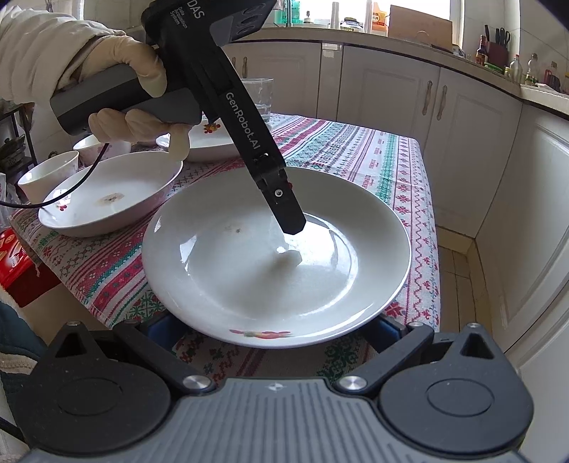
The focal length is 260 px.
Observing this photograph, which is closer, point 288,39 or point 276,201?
point 276,201

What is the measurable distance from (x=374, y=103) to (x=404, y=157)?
652 millimetres

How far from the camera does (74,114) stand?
0.467ft

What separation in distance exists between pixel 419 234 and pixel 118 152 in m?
0.426

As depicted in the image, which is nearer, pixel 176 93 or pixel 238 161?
pixel 176 93

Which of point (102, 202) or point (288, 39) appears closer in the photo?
point (102, 202)

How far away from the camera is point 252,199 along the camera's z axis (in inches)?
8.47

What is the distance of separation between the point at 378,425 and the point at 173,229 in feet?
0.541

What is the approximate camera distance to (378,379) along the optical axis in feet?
0.191

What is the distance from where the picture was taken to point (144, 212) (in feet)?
0.733

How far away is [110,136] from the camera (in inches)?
6.28

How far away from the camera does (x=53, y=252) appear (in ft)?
0.656

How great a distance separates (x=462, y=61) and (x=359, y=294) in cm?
101.1

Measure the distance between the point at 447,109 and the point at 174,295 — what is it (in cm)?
108.6

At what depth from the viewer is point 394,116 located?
88.0 cm

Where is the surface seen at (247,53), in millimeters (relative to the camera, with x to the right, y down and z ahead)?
(-122, -836, 939)

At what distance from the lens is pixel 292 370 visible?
0.429 feet

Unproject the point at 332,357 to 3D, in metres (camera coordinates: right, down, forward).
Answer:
(0.032, 0.063, 0.136)

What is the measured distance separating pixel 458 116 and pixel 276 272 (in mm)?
1037

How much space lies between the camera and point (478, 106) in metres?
0.675

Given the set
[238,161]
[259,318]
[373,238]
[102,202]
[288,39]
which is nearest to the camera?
[259,318]

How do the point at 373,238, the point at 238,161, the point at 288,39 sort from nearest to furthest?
the point at 373,238 < the point at 238,161 < the point at 288,39

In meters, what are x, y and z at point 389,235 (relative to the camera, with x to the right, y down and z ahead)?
(0.075, -0.006, 0.164)
